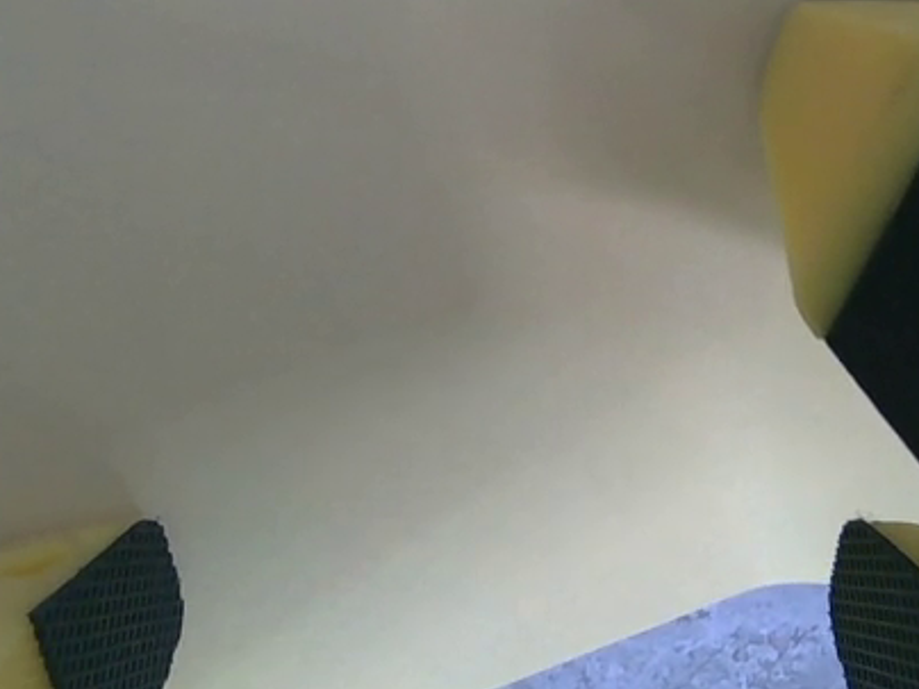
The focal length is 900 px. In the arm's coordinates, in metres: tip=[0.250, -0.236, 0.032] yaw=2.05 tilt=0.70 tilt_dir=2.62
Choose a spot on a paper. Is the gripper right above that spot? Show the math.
Paper: pixel (367, 5)
Going straight down, the gripper lands at: (399, 505)
Error right in the image ≈ -0.004 m
Error up in the image ≈ 0.060 m
Image right, in the arm's axes = (cos(yaw), sin(yaw)) = (cos(2.05), sin(2.05)) = (-0.461, 0.887)
Image up, in the arm's axes = (-sin(yaw), cos(yaw)) = (-0.887, -0.461)
Move = error right * image right + error up * image up = -0.004 * (-0.461, 0.887) + 0.060 * (-0.887, -0.461) = (-0.051, -0.031) m
Goal = tip + move = (0.250, -0.236) + (-0.051, -0.031) = (0.199, -0.267) m
Length of the move = sqrt((-0.051)^2 + (-0.031)^2) = 0.060 m
Lined up (within 0.02 m)? 0.060 >= 0.02, so no
